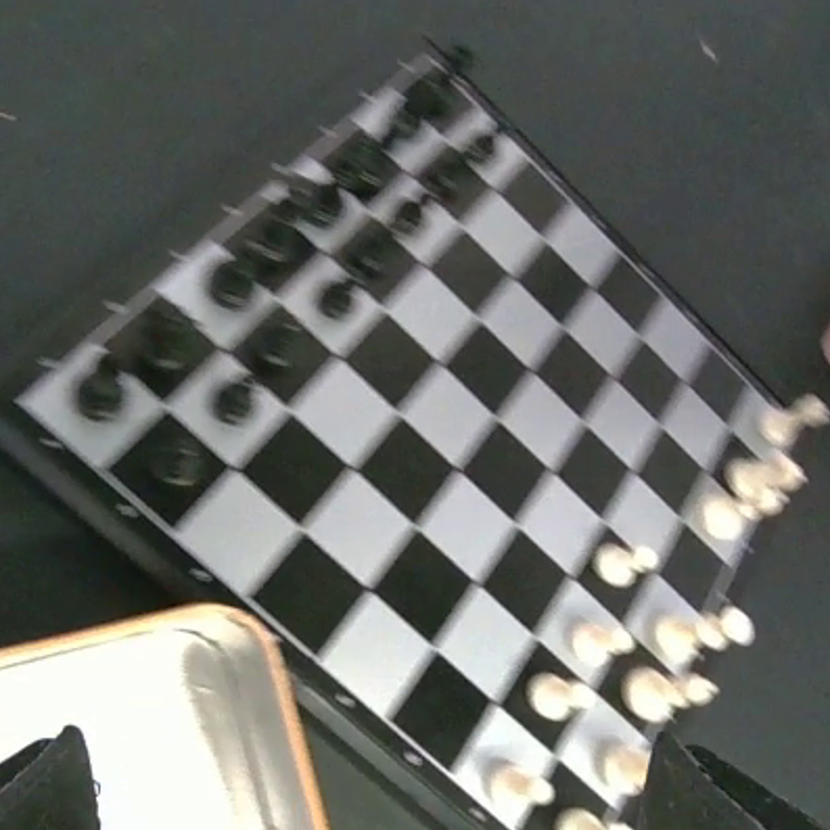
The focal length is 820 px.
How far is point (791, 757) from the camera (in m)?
0.375
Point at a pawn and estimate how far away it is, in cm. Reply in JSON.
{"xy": [617, 565], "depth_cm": 33.6}
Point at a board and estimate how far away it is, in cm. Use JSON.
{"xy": [515, 404], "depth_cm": 34.3}
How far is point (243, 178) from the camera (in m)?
0.320
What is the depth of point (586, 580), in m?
0.333
